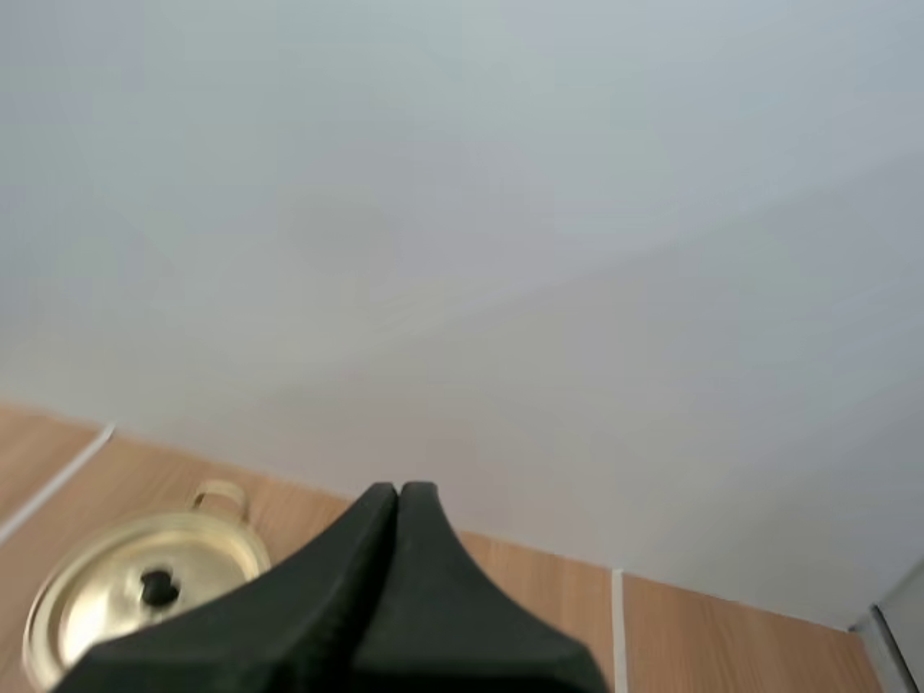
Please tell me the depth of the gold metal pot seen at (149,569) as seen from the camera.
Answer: The gold metal pot seen at (149,569) sits about 432 mm away.
